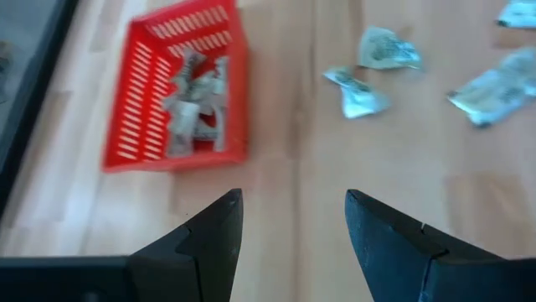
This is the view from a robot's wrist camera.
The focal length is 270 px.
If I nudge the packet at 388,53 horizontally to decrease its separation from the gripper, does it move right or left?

Left

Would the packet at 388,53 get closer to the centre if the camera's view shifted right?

Yes

